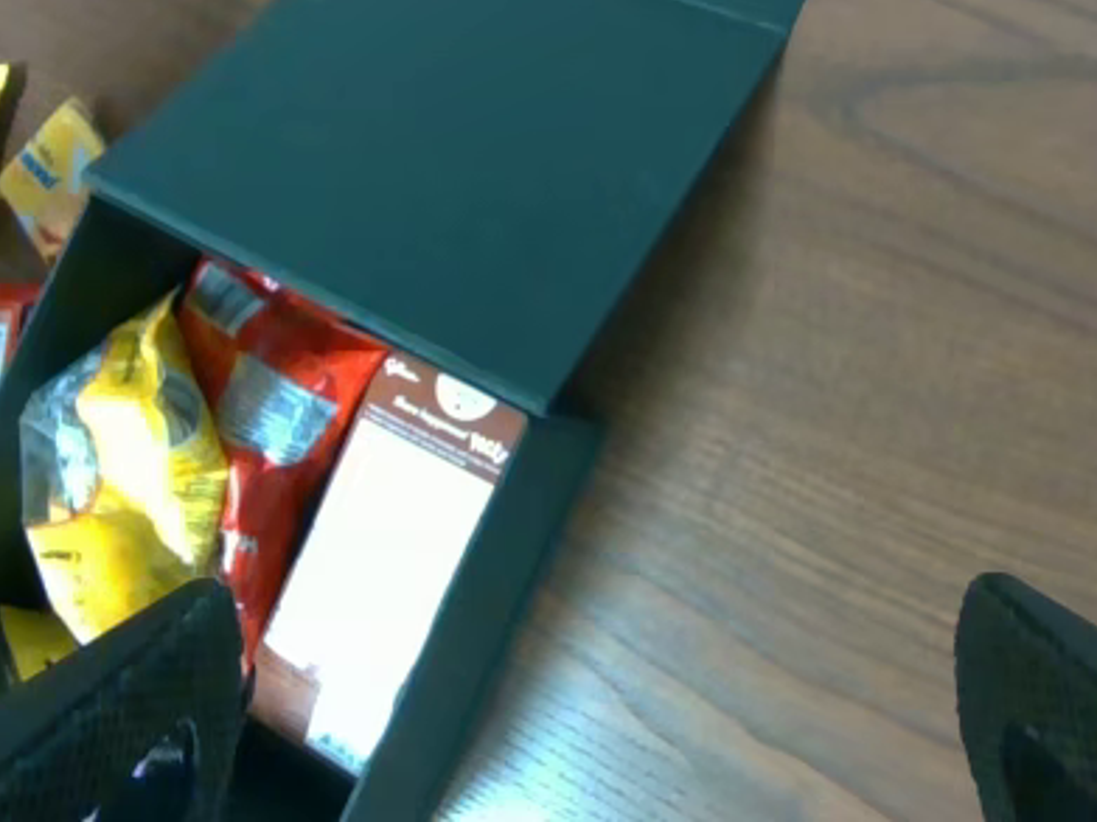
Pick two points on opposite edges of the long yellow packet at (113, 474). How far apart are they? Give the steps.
True span ≈ 7.3 cm
Edge pixels: (22, 506), (218, 438)
Span in pixels = √((218 - 22)² + (506 - 438)²) = 207 px
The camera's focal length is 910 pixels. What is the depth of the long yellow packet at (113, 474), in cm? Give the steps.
Distance = focal length · true span / span in pixels = 910 · 7.3 / 207 = 32.1 cm
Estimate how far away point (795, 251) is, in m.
0.339
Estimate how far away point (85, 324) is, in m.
0.347
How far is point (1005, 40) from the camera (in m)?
0.330
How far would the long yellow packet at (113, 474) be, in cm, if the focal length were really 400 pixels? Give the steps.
Distance = focal length · true span / span in pixels = 400 · 7.3 / 207 = 14.1 cm
